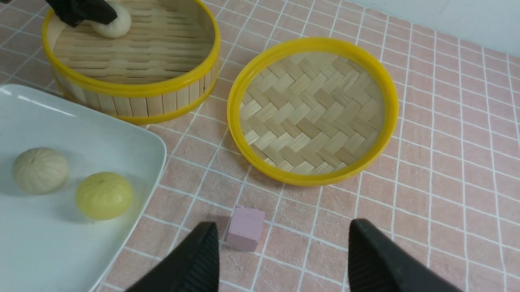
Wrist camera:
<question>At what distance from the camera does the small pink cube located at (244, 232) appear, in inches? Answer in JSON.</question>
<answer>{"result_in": 15.4}</answer>
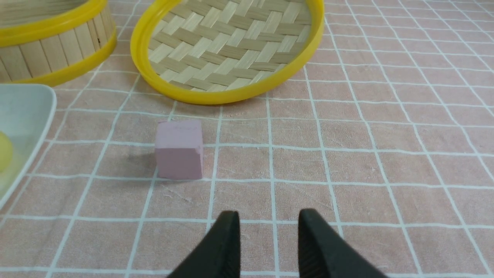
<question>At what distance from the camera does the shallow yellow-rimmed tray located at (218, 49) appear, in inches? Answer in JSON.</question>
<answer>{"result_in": 16.5}</answer>
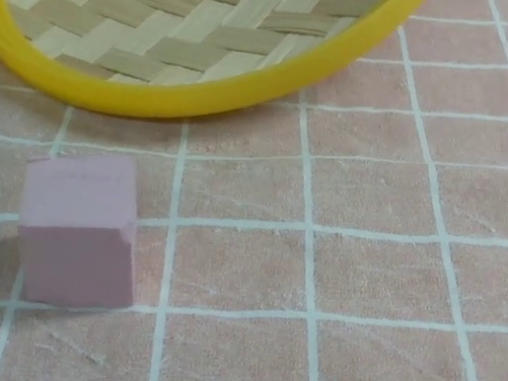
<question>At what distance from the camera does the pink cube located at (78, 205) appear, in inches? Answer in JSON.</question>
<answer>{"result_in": 10.7}</answer>
